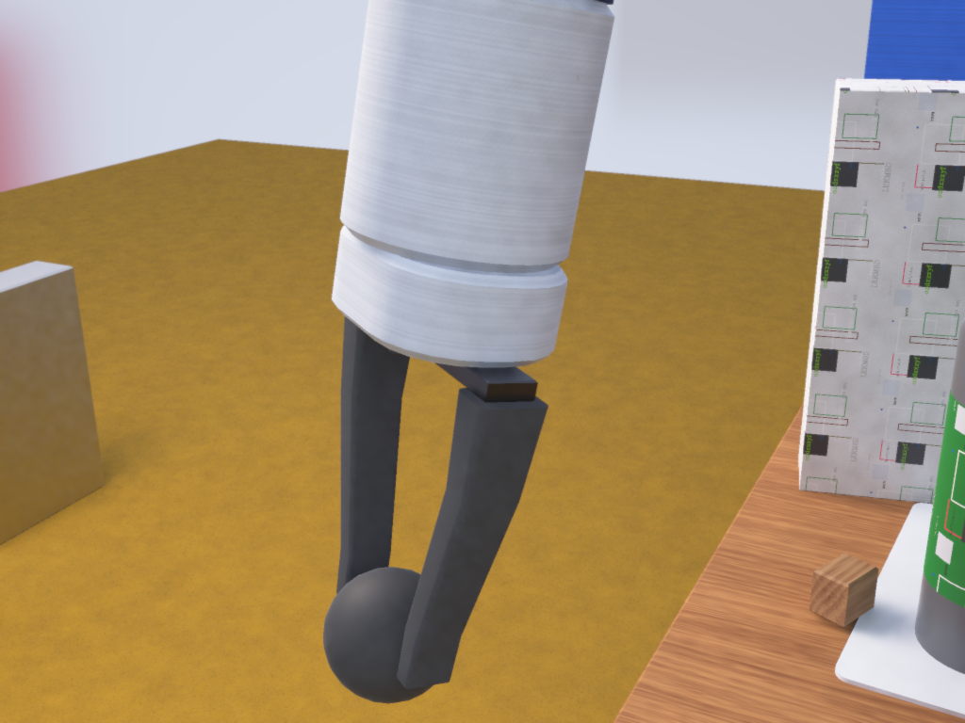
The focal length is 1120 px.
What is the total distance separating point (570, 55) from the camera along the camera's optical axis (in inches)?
11.18

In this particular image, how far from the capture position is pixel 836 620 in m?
0.65

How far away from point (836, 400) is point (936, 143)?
0.19 metres

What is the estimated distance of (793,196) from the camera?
194.09 inches

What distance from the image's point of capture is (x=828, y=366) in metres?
0.78

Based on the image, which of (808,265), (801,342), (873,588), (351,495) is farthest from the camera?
(808,265)

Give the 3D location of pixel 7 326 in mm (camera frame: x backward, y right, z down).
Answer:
(-2096, -888, -66)

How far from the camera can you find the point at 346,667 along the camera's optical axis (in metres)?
0.35

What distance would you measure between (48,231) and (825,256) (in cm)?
423.4

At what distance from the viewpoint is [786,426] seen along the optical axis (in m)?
2.64

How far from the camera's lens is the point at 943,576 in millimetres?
609

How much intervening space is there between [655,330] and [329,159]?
119.22 inches

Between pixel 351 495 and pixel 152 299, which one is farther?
pixel 152 299

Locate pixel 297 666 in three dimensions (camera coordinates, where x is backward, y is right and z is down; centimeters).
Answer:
(-179.8, -29.7, 48.8)

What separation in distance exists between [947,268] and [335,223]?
3946 mm

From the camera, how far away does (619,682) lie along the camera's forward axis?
175.1cm

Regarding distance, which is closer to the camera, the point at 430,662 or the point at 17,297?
the point at 430,662
